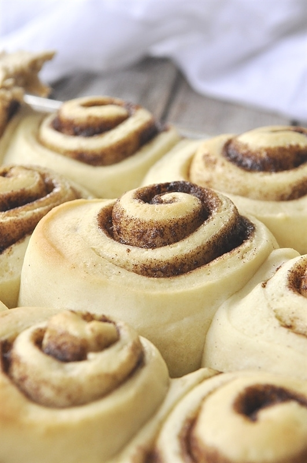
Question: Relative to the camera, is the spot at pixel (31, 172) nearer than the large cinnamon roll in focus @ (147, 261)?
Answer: No.

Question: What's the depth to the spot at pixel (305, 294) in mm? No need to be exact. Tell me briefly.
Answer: 289 mm or so.

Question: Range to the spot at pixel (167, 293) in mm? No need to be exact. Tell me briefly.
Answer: 293 mm.

